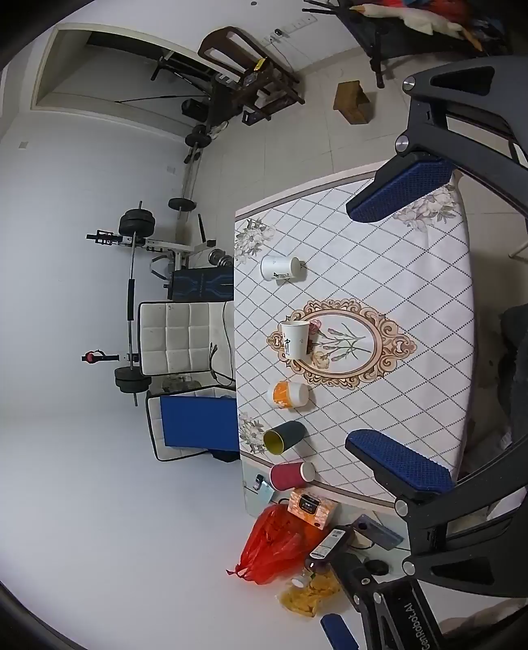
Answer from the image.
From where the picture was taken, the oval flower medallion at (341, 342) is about 592 mm away.
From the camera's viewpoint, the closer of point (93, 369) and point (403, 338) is point (403, 338).
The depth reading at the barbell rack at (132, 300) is 1819 mm.
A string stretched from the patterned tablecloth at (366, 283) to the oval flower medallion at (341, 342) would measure 153 mm.
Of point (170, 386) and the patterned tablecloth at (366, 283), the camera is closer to the patterned tablecloth at (366, 283).
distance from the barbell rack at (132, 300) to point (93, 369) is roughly 768 mm
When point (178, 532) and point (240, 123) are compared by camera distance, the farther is point (240, 123).
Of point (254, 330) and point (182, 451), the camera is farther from point (182, 451).
